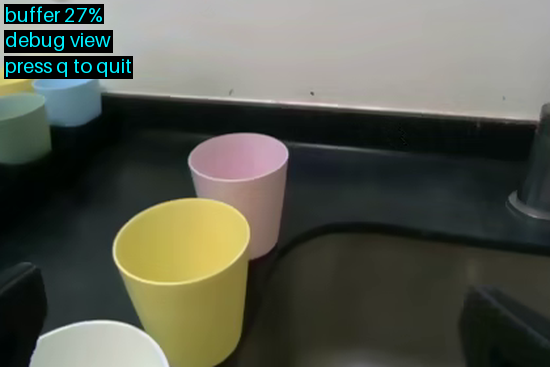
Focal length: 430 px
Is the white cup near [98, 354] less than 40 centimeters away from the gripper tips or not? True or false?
True
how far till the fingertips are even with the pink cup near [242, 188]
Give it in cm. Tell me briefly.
That'd be 17.5 centimeters.
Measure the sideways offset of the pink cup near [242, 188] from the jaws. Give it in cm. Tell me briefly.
Approximately 2.0 centimeters to the left.
